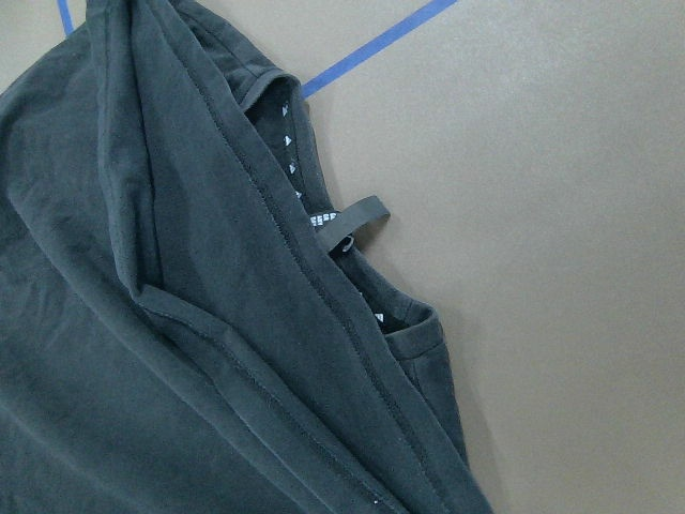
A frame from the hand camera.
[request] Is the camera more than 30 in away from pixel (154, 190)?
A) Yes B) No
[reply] B
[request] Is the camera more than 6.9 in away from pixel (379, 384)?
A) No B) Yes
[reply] B
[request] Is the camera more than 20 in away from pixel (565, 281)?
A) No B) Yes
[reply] A
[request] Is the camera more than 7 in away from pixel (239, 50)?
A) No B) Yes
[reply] B
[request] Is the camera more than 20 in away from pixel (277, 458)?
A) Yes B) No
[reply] B
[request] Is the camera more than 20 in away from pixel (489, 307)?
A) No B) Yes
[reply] A
